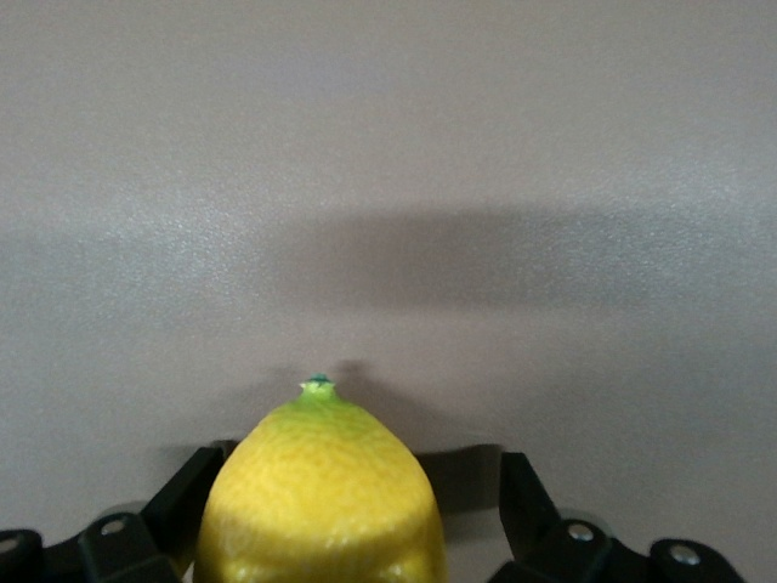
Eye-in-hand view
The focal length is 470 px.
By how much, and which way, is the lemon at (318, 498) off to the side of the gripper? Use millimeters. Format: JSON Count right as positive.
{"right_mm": -6}

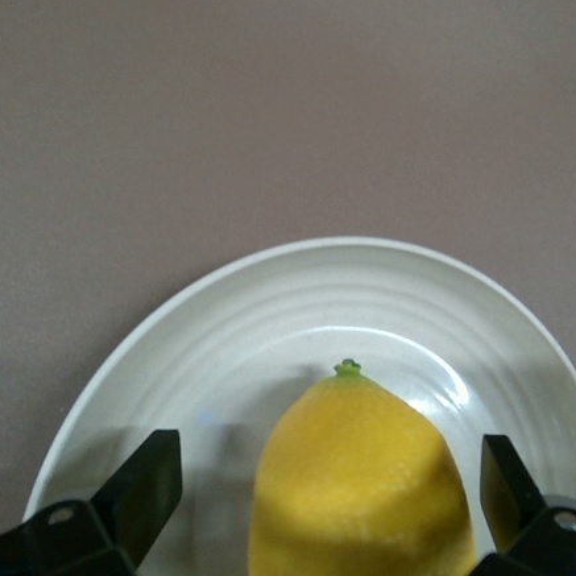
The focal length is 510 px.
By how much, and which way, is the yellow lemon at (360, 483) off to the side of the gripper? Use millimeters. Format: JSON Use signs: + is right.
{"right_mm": 10}

